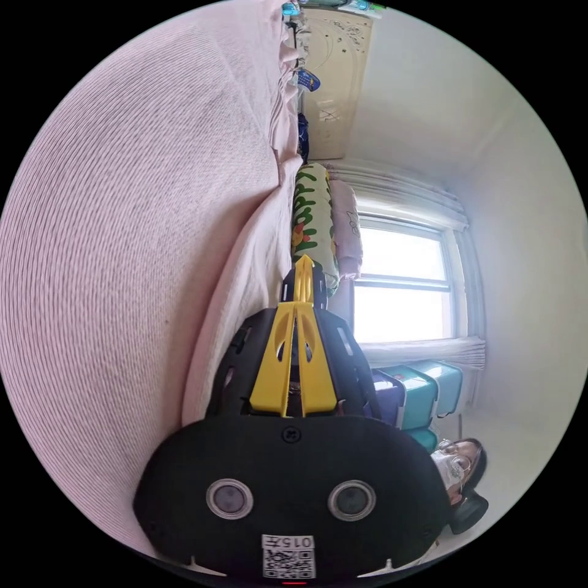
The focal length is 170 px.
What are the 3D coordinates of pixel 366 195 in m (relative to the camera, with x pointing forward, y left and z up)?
(1.638, -0.785, 1.181)

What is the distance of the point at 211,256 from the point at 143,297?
0.087 m

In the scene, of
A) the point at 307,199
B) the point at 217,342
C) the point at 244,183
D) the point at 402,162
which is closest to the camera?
the point at 217,342

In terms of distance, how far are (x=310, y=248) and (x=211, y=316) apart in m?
0.860

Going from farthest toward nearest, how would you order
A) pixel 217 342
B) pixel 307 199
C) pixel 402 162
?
pixel 402 162
pixel 307 199
pixel 217 342

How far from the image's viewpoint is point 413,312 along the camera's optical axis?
1756mm

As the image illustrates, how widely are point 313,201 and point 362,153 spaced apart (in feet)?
5.332

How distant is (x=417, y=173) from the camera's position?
1.632 meters

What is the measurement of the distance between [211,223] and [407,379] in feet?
4.784

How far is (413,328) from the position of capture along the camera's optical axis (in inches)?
67.72

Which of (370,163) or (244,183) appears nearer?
(244,183)

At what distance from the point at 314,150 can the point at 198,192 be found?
2390 millimetres

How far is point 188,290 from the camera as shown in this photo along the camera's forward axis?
13.0 cm

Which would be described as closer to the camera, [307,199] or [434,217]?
[307,199]

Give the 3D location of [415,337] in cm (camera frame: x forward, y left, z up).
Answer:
(169.8, -137.9, -43.0)

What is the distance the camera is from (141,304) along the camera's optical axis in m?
0.082

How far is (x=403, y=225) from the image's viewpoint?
1.956 m

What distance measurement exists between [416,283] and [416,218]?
881mm

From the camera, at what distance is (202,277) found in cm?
14.8

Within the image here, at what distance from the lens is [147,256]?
85 millimetres

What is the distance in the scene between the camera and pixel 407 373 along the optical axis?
1171 millimetres

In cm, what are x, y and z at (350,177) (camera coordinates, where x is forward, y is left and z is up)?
(166.7, -62.5, 144.1)

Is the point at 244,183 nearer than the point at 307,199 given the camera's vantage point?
Yes
